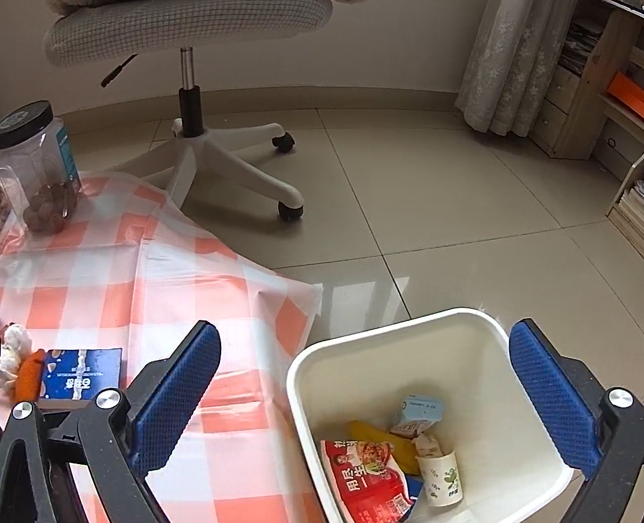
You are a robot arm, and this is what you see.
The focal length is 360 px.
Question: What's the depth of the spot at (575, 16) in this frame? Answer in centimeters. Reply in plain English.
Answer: About 87.5 centimetres from the camera.

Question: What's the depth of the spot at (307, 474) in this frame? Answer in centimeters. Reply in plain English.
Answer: About 26.6 centimetres from the camera.

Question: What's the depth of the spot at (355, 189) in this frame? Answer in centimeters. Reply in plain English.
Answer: About 91.6 centimetres from the camera.

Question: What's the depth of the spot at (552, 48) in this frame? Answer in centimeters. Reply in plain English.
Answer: About 89.3 centimetres from the camera.

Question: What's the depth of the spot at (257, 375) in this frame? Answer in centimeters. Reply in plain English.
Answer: About 29.7 centimetres from the camera.

